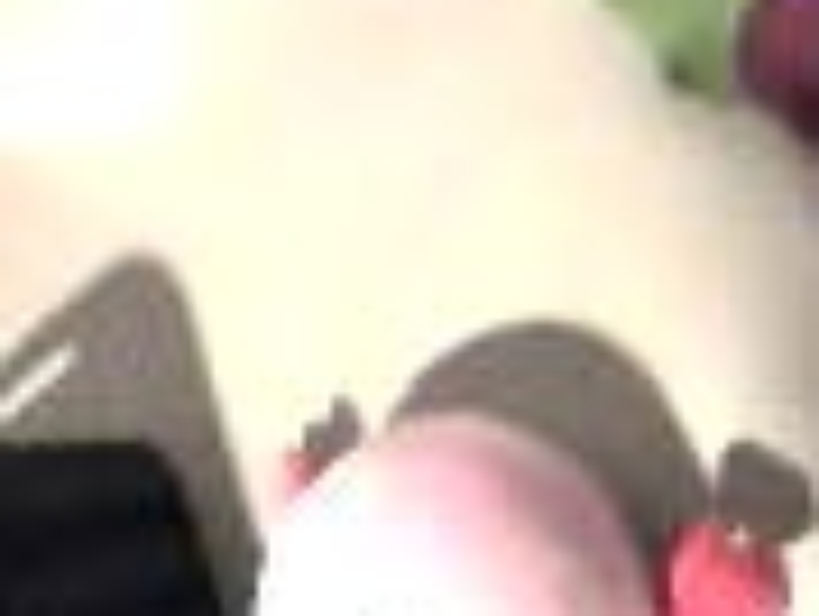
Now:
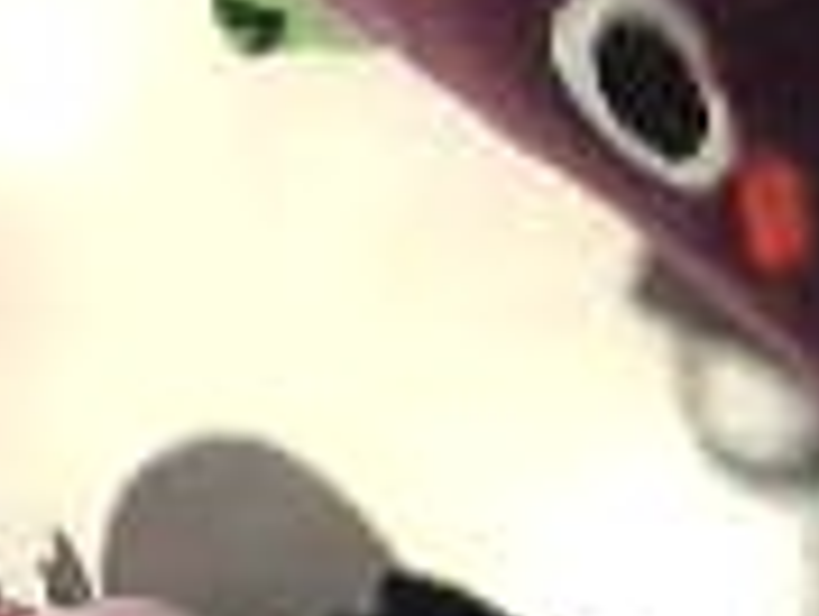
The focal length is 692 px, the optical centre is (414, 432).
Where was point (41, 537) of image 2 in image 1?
[317, 408]
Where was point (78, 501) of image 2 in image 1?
[377, 375]
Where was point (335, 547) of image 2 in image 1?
[623, 397]
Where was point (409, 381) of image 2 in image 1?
[699, 292]
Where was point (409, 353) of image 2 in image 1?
[701, 276]
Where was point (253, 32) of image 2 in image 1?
[677, 85]
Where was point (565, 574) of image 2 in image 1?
[780, 410]
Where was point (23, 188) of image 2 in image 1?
[383, 140]
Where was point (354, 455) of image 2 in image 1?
[651, 336]
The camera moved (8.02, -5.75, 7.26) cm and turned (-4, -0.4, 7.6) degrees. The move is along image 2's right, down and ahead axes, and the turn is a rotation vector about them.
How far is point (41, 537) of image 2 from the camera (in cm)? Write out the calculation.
Same point in image 1: (317, 408)
Lens distortion: too large to triangulate
Depth by eye ≈ 20.5 cm
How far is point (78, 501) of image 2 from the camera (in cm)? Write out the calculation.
Same point in image 1: (377, 375)
Lens distortion: too large to triangulate
Depth by eye ≈ 18.7 cm
